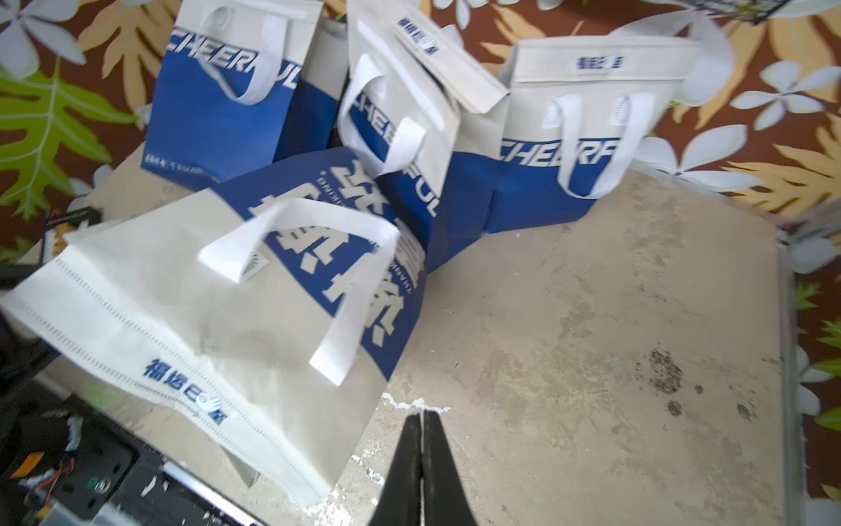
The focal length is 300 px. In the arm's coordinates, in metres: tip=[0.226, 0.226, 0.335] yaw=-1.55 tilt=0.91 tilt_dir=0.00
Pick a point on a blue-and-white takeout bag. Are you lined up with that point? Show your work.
Blue-and-white takeout bag: at (179, 316)
Spot straight below the gripper: (413, 416)
Error right in the image ≈ -0.130 m
Error up in the image ≈ 0.048 m
Image right, in the arm's axes = (cos(yaw), sin(yaw)) = (cos(-1.55), sin(-1.55)) = (0.021, -1.000)
Image up, in the arm's axes = (-sin(yaw), cos(yaw)) = (1.000, 0.021)
Move = error right × image right + error up × image up = -0.130 × (0.021, -1.000) + 0.048 × (1.000, 0.021) = (0.045, 0.131) m
New position = tip + move = (0.226, 0.226) + (0.045, 0.131) = (0.271, 0.357) m
Length of the move = √(0.045² + 0.131²) = 0.139 m
Lined up (within 0.02 m)? 0.139 ≥ 0.02, so no
